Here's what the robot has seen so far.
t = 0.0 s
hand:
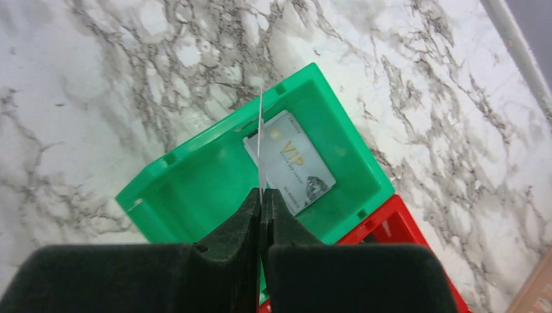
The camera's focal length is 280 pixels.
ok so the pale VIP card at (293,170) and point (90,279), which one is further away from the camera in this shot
pale VIP card at (293,170)
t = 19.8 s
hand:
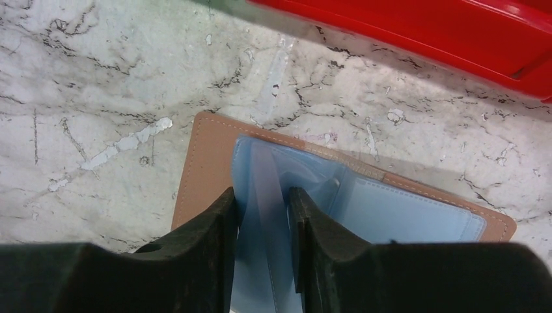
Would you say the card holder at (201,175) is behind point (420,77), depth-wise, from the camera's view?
yes
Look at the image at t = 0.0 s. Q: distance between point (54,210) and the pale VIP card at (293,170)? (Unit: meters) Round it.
0.21
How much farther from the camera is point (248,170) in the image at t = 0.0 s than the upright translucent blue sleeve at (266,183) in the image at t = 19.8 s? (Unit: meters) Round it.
0.13
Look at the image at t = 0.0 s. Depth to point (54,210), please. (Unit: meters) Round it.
0.23
